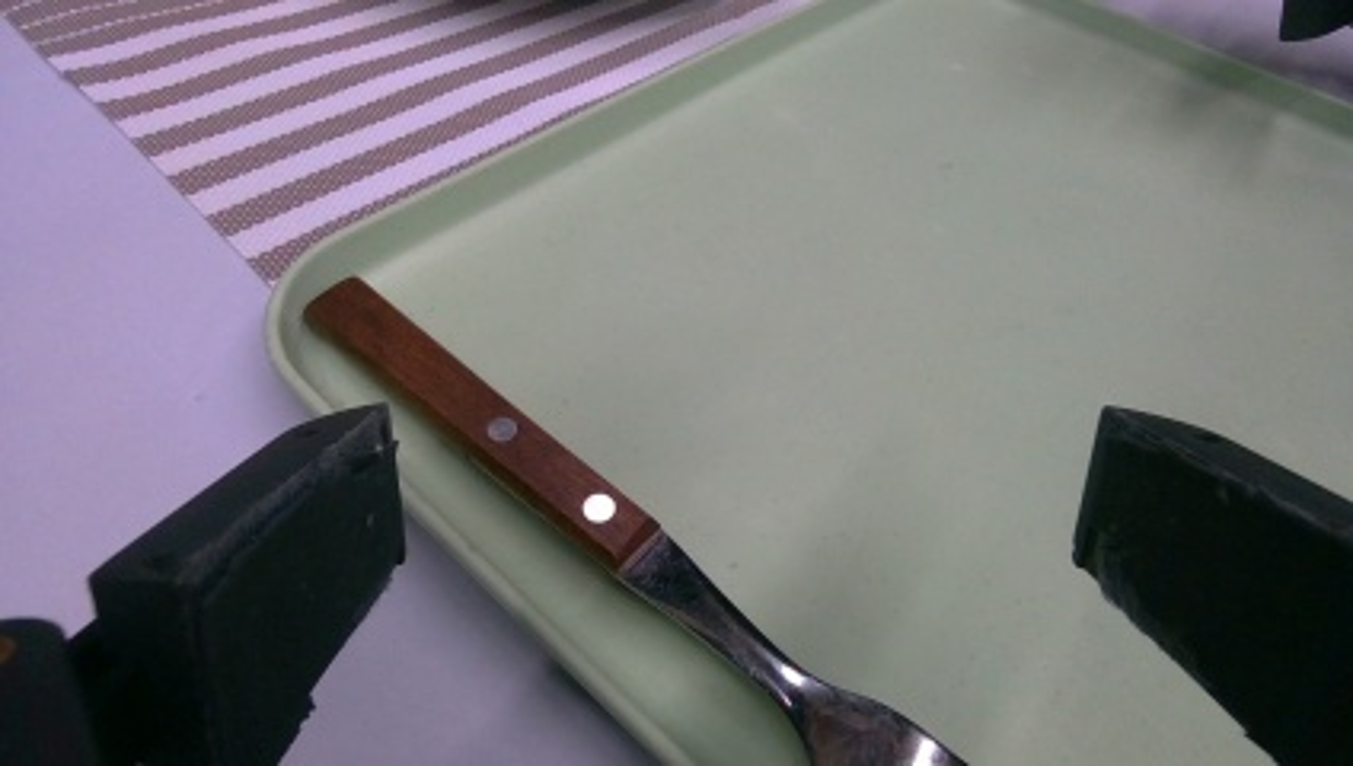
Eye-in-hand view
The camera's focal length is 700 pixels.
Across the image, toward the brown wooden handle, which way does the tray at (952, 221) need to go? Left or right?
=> left
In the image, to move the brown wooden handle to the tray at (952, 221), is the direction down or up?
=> up
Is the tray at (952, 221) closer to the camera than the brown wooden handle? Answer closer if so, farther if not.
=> farther
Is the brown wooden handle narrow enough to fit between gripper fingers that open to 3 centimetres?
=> yes
